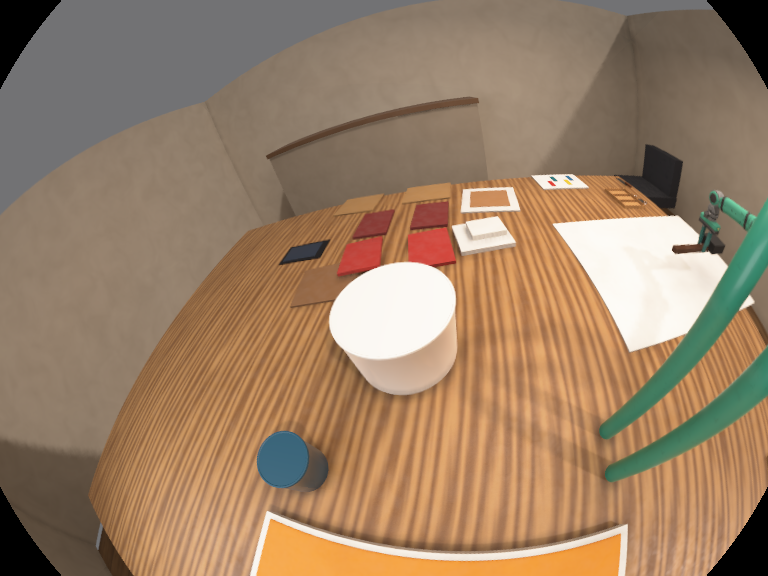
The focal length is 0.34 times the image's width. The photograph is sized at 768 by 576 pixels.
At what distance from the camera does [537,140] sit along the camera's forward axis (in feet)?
9.555

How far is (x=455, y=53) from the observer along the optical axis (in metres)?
2.332

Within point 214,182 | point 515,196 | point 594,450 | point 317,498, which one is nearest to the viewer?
point 594,450

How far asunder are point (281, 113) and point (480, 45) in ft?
10.059

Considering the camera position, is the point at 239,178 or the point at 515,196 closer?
the point at 515,196

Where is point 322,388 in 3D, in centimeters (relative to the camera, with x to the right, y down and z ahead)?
(-23.6, 38.6, 93.1)

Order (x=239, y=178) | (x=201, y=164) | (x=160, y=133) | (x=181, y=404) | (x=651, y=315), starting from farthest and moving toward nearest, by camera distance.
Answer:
(x=239, y=178), (x=201, y=164), (x=160, y=133), (x=181, y=404), (x=651, y=315)

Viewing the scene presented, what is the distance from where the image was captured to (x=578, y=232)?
1.159 metres

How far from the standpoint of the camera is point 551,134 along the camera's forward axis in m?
2.784

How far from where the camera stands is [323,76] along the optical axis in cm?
277.7

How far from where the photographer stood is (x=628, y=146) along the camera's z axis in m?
2.412

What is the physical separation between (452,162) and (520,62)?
1913 millimetres

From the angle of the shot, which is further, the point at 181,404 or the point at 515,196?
the point at 515,196

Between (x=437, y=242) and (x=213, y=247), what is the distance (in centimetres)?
375.0

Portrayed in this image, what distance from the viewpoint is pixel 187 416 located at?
0.945 meters

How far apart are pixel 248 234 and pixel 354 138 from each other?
165.5 centimetres

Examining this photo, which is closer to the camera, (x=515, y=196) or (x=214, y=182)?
(x=515, y=196)

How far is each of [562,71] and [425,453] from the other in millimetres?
4414

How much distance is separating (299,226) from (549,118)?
3660mm

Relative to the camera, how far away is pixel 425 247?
4.587ft

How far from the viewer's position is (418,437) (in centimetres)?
70.3

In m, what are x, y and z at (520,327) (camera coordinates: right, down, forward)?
(0.516, 0.149, 0.885)

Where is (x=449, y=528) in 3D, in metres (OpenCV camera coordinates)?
(0.174, 0.639, 0.467)
